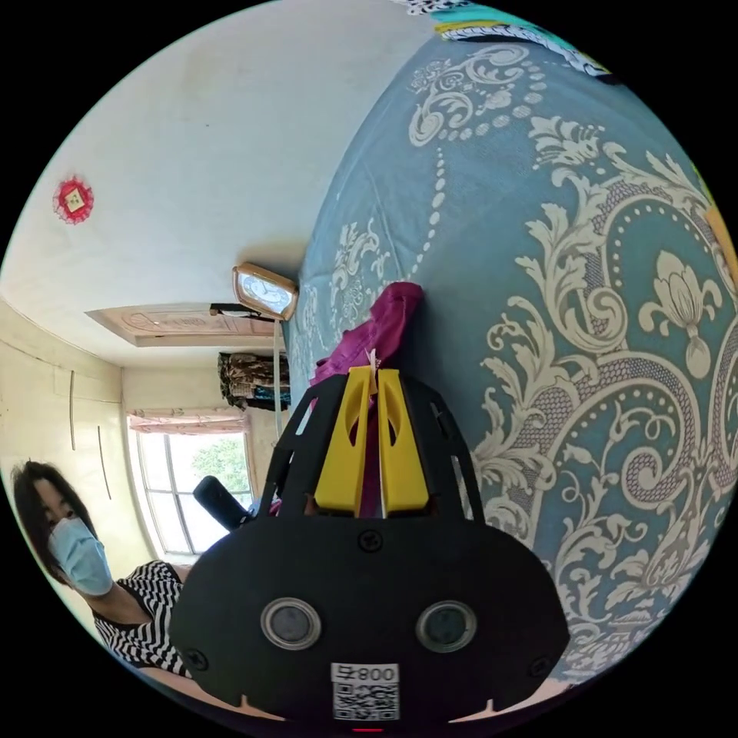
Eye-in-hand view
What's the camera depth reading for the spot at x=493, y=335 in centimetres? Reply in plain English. It's roughly 14.5 cm from the lens.
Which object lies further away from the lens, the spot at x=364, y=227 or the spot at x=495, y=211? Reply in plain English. The farther one is the spot at x=364, y=227.
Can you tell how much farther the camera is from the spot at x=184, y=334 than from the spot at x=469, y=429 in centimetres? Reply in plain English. Around 159.8 cm, I think.
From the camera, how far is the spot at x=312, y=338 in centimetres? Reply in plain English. Roughly 72.7 cm.
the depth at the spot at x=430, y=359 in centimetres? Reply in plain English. Its depth is about 21.1 cm.
